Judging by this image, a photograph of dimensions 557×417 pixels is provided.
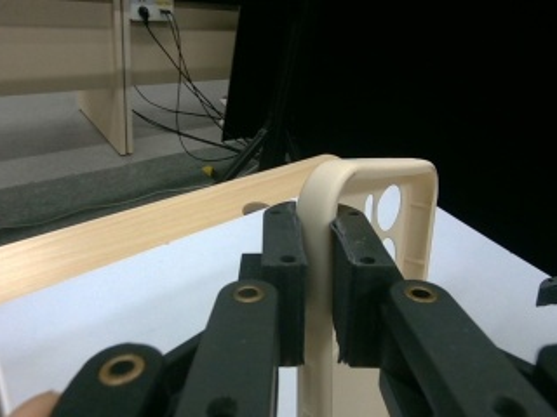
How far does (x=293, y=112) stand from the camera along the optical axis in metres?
1.511

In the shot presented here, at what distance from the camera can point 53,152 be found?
167.1 cm

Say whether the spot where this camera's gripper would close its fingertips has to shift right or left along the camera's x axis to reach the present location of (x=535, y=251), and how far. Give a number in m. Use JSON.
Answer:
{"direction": "right", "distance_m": 0.648}

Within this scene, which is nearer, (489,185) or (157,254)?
(157,254)

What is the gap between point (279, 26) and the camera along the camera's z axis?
136.2cm

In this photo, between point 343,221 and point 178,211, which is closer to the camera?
point 343,221

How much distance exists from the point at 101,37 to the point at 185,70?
35.2 centimetres

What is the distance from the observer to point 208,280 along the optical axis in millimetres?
389

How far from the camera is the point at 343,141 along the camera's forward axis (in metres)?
1.381

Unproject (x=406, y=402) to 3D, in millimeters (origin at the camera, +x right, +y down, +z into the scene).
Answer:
(22, 34, 65)

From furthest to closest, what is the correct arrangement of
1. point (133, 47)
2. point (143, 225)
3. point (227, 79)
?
point (227, 79) → point (133, 47) → point (143, 225)

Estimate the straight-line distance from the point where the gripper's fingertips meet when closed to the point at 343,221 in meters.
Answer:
0.018

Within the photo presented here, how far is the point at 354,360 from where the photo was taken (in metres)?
0.081

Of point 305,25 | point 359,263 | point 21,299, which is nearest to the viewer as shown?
point 359,263

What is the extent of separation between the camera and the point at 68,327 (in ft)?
1.039

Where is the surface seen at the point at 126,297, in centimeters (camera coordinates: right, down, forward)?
(-14.2, 8.4, 35.2)

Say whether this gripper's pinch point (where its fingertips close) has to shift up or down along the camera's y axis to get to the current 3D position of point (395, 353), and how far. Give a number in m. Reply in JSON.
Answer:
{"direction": "down", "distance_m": 0.019}

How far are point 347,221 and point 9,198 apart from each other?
163.6 cm

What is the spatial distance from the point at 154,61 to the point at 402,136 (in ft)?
3.471

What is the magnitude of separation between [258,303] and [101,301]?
325mm

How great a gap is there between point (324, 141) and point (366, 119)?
0.735ft

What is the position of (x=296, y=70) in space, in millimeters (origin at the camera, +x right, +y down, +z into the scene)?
(69, -515, 1404)

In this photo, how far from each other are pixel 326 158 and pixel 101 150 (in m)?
1.400

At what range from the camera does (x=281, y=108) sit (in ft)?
4.886

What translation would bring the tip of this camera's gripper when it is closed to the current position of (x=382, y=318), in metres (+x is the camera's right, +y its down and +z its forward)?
(0.011, 0.015, -0.038)

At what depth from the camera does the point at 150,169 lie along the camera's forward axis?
67.21 inches

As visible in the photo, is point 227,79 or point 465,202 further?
point 227,79
